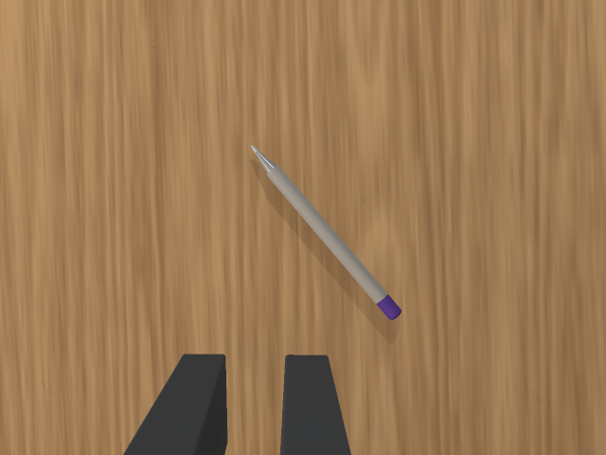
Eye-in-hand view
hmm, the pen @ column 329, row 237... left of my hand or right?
right
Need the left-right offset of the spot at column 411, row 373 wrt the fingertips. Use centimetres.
6.7 centimetres to the right
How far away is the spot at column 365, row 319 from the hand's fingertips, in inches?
5.9 inches
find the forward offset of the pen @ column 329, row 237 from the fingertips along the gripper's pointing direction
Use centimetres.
14.0 centimetres
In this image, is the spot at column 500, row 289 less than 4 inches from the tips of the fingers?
nope
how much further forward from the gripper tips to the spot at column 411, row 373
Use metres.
0.127 metres
